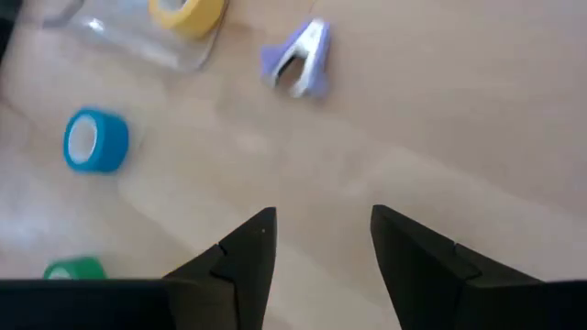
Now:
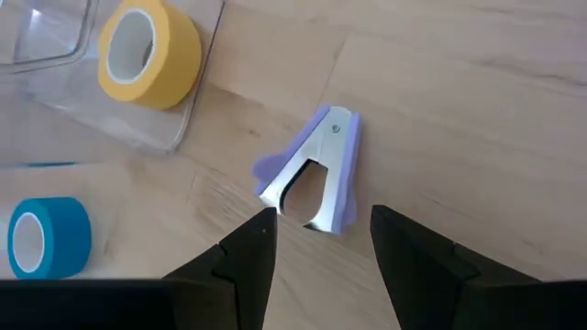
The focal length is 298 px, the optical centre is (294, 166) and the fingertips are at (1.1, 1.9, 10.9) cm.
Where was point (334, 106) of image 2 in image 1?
[313, 19]
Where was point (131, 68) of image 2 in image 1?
[172, 6]
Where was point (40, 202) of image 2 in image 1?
[97, 113]
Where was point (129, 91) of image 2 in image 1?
[173, 17]
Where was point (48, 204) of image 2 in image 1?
[102, 118]
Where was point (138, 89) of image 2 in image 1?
[180, 16]
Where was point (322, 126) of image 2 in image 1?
[305, 33]
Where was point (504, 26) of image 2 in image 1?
out of view
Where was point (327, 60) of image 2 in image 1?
out of view
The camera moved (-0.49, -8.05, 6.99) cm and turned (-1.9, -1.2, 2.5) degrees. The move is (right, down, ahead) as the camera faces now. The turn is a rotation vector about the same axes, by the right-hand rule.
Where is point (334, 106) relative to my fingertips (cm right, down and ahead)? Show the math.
Match in image 1: (313, 19)
Lens distortion: small
Without the rotation = (313, 19) rotated by (1.9, 1.2, -2.5) degrees = (313, 5)
Disparity in y = 5 - 106 = -101 px
Pixels from centre = 5 - 166 = -161 px
Depth = (focal length · move down - pixels from centre · move ahead) / disparity = (298 · (-8.05) - (-161) · 6.99) / (-101) = (-2398.9 - (-1125.39)) / (-101) = -1273.51 / (-101) = 12.6 cm
Right of the camera = (x - centre x) · depth / focal length = (334 - 294) · 12.6 / 298 = 1.7 cm
Down from the camera = (y - centre y) · depth / focal length = (106 - 166) · 12.6 / 298 = -2.5 cm
From the fingertips = (right, down, depth) - fingertips = (1.7, -2.5, 12.6) - (1.1, 1.9, 10.9) = (0.6, -4.4, 1.7) cm
Between the fingers? no
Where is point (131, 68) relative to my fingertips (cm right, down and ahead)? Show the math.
Match in image 1: (172, 6)
Lens distortion: small
Without the rotation = (172, 6) rotated by (1.9, 1.2, -2.5) degrees = (170, 0)
Disparity in y = 0 - 68 = -68 px
Pixels from centre = 0 - 166 = -166 px
Depth = (focal length · move down - pixels from centre · move ahead) / disparity = (298 · (-8.05) - (-166) · 6.99) / (-68) = (-2398.9 - (-1160.34)) / (-68) = -1238.56 / (-68) = 18.2 cm
Right of the camera ≈ -10.1 cm
Down from the camera ≈ -6.1 cm
From the fingertips = (right, down, depth) - fingertips = (-10.1, -6.1, 18.2) - (1.1, 1.9, 10.9) = (-11.2, -8.0, 7.3) cm
Between the fingers? no
